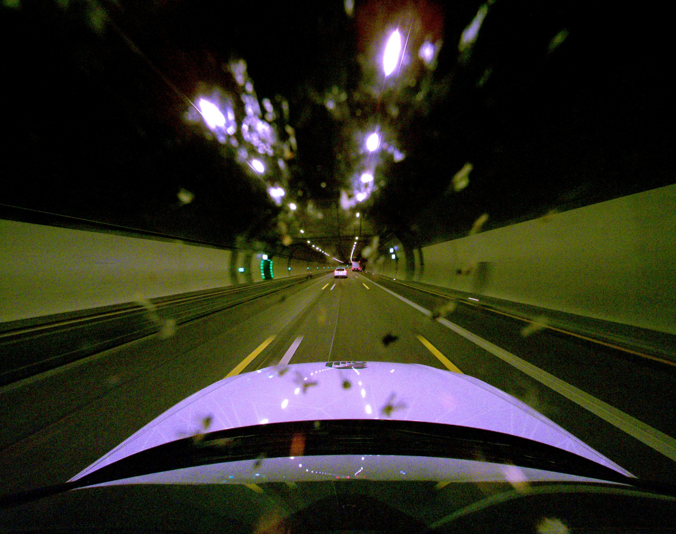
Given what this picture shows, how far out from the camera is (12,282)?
25.1 ft

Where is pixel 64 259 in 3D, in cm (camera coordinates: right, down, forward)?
(-997, -22, 907)

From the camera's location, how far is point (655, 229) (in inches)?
215

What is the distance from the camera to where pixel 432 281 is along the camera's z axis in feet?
62.6

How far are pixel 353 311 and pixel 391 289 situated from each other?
886 cm

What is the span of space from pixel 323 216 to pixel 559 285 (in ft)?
75.2

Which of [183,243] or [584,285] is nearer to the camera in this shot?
[584,285]

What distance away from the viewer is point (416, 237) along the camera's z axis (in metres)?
22.1

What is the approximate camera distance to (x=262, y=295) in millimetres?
13799

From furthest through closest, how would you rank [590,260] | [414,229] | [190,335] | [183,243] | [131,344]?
1. [414,229]
2. [183,243]
3. [590,260]
4. [190,335]
5. [131,344]

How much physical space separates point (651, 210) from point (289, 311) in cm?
957

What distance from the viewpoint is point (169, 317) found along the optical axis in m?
6.59

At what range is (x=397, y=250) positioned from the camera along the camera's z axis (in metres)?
29.4

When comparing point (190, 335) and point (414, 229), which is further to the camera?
point (414, 229)

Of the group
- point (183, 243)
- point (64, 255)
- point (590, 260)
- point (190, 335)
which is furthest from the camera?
point (183, 243)

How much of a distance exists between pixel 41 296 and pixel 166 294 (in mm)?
5608

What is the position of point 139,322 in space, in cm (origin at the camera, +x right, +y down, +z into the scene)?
(-452, 126, 562)

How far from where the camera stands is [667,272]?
17.4 feet

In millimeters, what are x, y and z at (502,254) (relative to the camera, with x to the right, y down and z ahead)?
(6840, -449, 10824)

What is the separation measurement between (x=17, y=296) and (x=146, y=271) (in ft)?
17.0

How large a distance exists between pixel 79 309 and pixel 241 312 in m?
6.21

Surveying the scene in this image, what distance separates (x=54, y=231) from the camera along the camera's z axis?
340 inches

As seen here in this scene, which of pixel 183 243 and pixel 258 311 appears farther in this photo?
pixel 183 243
